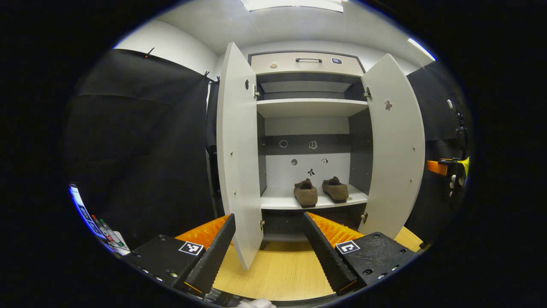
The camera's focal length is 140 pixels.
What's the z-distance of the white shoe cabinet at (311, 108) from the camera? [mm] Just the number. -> 509
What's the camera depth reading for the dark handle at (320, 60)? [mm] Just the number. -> 391
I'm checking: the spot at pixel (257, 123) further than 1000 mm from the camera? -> Nope
